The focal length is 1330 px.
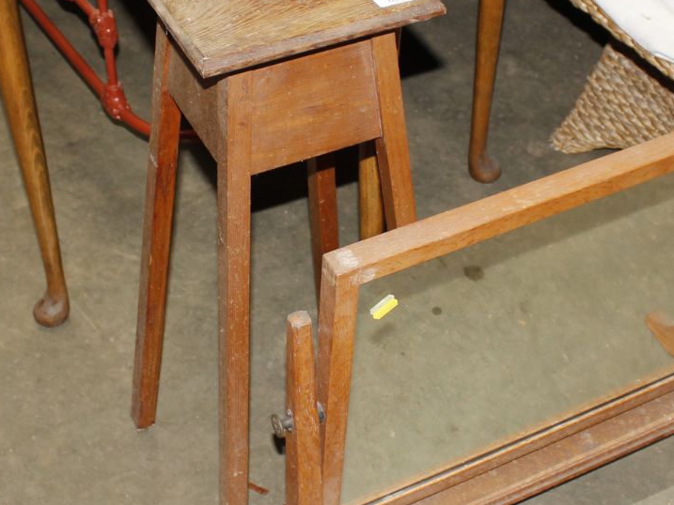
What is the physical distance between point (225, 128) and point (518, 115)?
1071mm

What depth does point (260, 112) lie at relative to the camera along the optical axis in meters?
1.23

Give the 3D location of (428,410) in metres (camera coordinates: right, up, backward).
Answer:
(0.09, -0.16, -1.38)

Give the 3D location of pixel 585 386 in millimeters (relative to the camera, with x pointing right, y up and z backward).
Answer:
(277, -149, -1495)

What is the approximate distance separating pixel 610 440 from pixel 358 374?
1.27 feet

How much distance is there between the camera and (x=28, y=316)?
1867mm

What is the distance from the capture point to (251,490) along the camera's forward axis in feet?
5.44

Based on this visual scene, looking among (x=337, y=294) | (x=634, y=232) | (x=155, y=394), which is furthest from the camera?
(x=155, y=394)

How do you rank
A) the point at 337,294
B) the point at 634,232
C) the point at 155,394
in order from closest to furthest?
1. the point at 337,294
2. the point at 634,232
3. the point at 155,394

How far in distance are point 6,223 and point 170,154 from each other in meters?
0.65

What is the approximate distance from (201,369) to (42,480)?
0.26 m

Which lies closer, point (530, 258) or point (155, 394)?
point (530, 258)

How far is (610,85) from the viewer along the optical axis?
6.57 feet

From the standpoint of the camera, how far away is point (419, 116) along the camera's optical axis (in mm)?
2199

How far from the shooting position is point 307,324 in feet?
3.90

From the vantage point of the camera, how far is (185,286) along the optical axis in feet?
6.26

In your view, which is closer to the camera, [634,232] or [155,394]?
[634,232]

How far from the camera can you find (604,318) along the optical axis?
1.46m

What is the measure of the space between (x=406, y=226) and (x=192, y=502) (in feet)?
2.08

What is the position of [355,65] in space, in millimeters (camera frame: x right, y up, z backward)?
(18, 179, -1256)

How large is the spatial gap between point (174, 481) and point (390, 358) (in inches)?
19.4

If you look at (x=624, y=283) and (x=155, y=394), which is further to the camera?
(x=155, y=394)

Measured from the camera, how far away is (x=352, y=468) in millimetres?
1366
